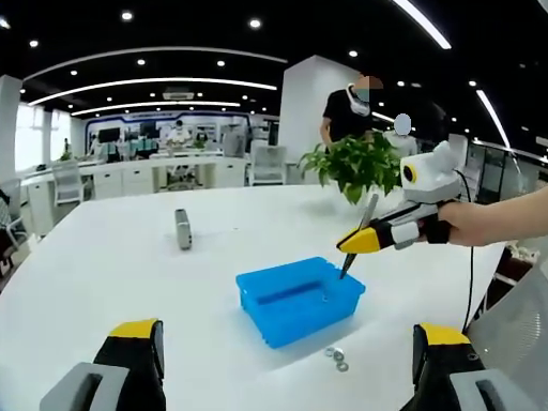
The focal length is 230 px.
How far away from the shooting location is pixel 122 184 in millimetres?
2167

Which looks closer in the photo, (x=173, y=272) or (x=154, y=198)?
(x=173, y=272)

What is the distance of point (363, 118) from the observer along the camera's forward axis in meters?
1.391

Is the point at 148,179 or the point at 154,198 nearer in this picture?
the point at 154,198

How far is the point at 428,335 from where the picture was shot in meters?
0.071

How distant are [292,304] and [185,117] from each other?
567.8cm

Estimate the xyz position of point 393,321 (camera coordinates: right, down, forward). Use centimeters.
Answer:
(19.0, 18.6, 29.1)

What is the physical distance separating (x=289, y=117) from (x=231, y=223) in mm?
3171

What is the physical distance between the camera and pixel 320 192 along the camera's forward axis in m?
1.224

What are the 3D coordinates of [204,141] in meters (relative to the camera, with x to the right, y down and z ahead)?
(-1.699, -1.559, 5.199)

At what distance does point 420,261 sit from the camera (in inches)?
18.89

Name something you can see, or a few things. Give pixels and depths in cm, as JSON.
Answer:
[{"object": "leafy potted plant", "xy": [354, 163], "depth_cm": 70.4}]

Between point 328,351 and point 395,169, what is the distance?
683mm

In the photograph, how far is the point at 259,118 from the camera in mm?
5371

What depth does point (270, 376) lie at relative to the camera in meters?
0.209

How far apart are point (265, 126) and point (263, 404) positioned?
18.543 feet

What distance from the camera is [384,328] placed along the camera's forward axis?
0.279m

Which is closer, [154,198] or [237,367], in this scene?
[237,367]
